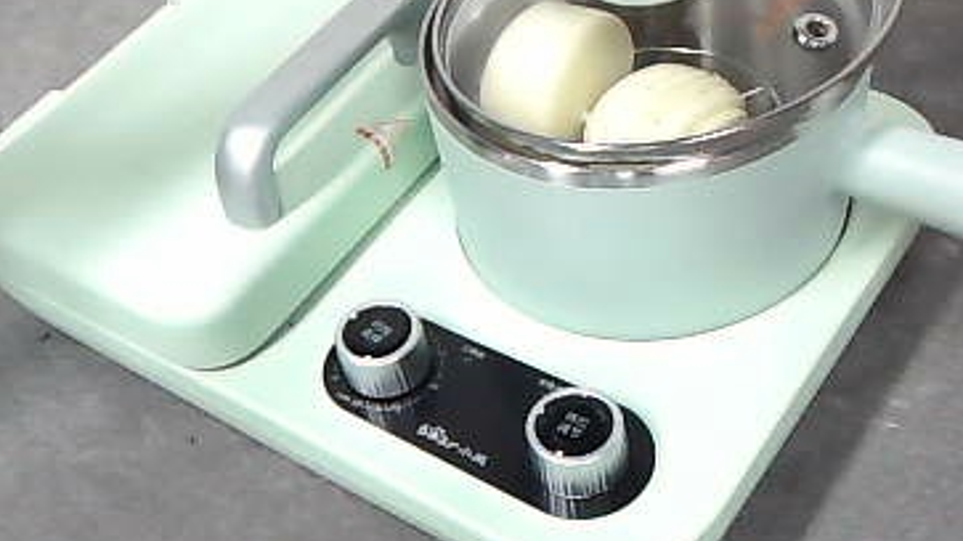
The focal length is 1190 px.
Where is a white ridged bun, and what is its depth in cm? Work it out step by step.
Pixel: (667, 104)
Edge pixels: (594, 106), (745, 99)
Span in the image = √((745 - 594)² + (106 - 99)²) = 151 px
Actual span ≈ 5.3 cm
Distance = focal length · actual span / span in the image = 1190 · 5.3 / 151 = 41.8 cm
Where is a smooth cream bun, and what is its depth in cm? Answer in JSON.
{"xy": [555, 64], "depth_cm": 43.9}
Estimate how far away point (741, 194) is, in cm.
38.8
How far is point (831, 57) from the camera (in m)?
0.396
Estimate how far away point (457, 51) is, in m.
0.441
